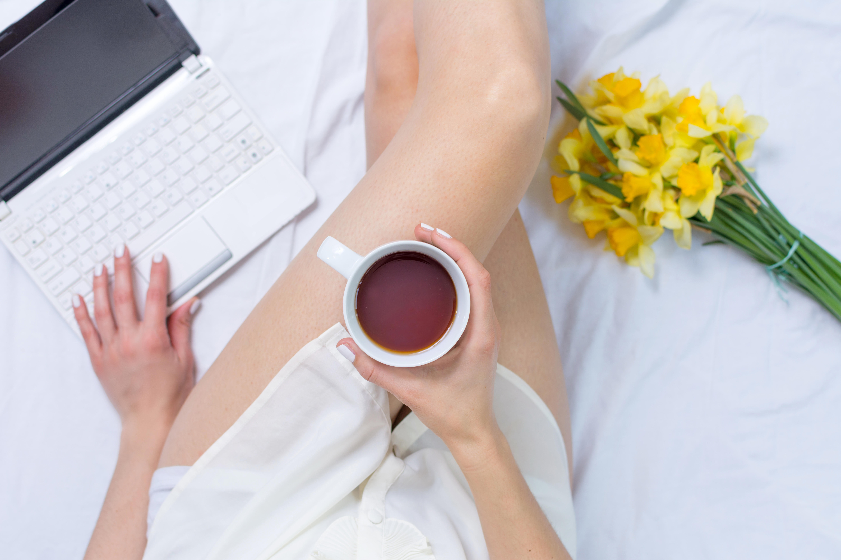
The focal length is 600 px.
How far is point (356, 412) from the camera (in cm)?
48.0
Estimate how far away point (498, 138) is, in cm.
45.2
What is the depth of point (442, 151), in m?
0.454
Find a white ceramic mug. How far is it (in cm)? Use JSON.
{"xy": [358, 270], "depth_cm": 39.6}
